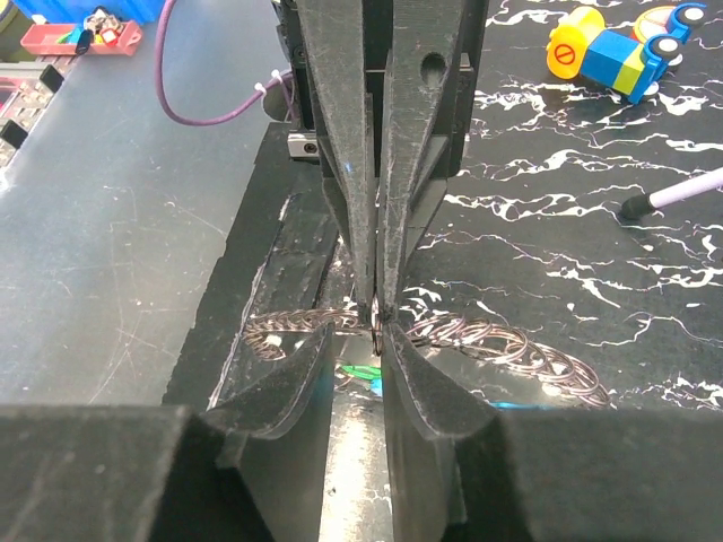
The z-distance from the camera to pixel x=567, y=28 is 0.442 metres.
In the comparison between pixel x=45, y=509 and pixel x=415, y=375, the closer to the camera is pixel x=45, y=509.
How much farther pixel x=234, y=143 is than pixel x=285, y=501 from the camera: 0.482 metres.
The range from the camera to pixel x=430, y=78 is 0.136 metres.
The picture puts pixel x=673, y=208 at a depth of 0.402 metres.
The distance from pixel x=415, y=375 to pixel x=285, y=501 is 0.044 metres.
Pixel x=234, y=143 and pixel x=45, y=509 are 0.561 metres apart.
